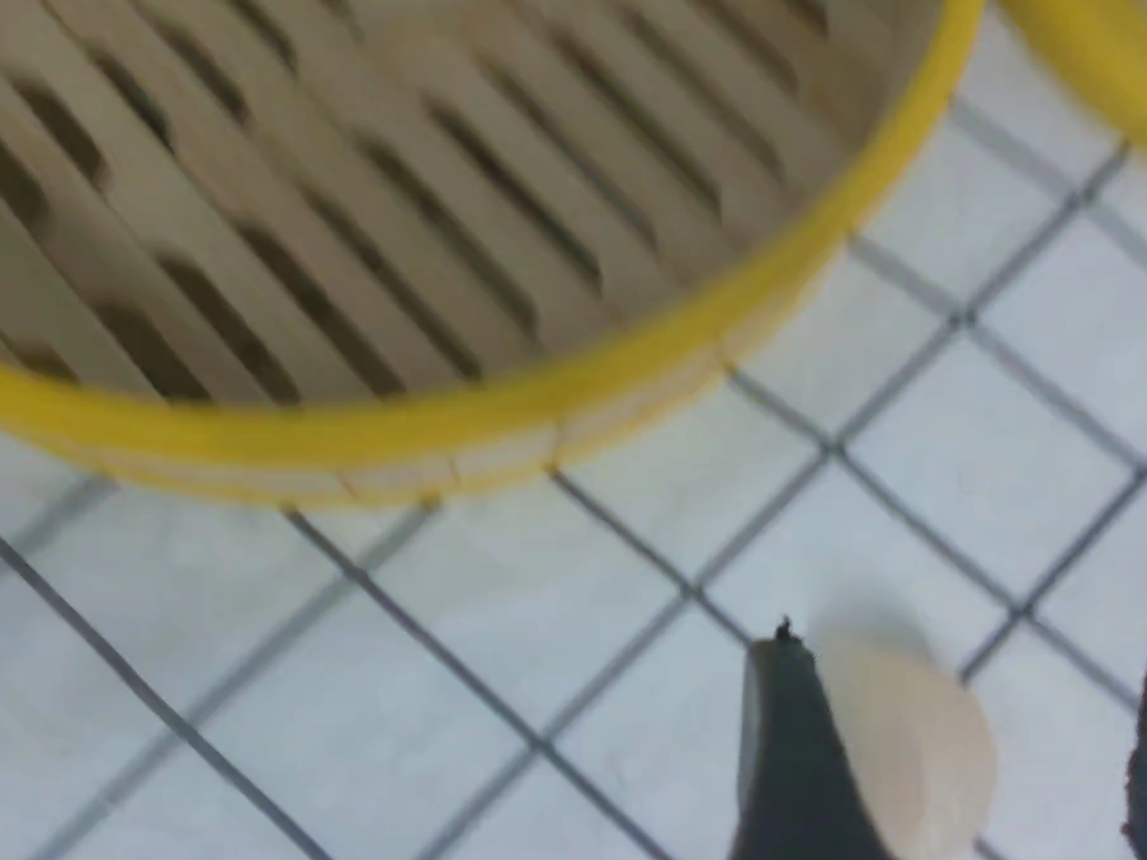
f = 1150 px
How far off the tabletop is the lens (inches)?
8.6
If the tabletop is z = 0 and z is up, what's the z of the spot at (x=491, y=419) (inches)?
2.4
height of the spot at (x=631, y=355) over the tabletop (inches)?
2.4
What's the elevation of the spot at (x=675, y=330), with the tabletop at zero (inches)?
2.5
